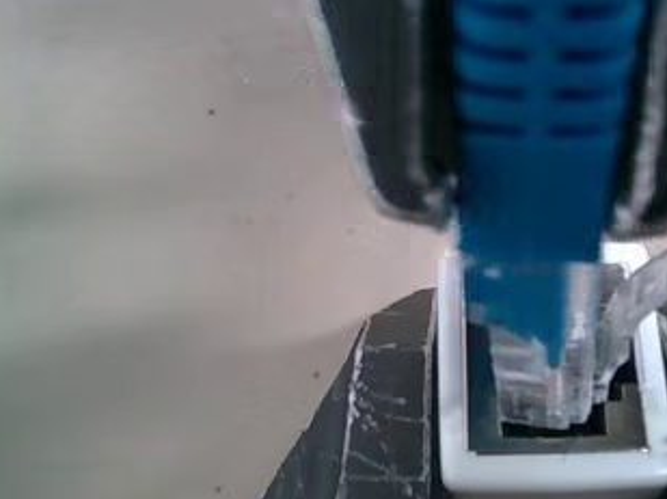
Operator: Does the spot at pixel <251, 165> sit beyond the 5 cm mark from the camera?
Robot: Yes.
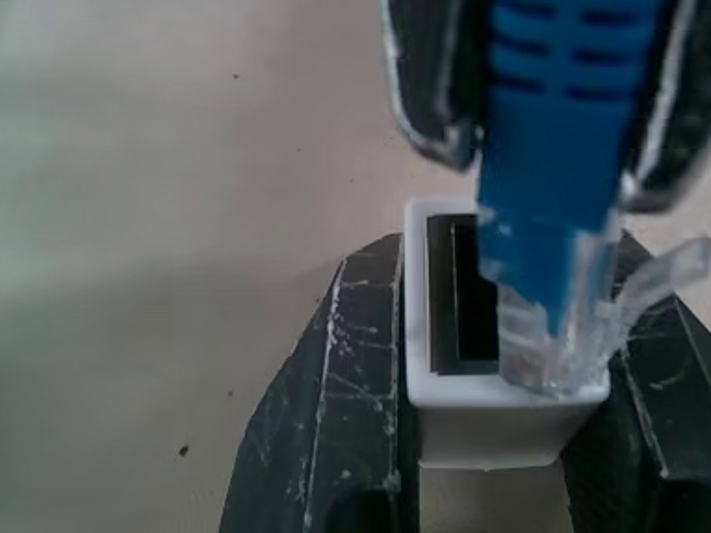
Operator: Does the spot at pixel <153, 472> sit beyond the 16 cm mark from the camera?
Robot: No.
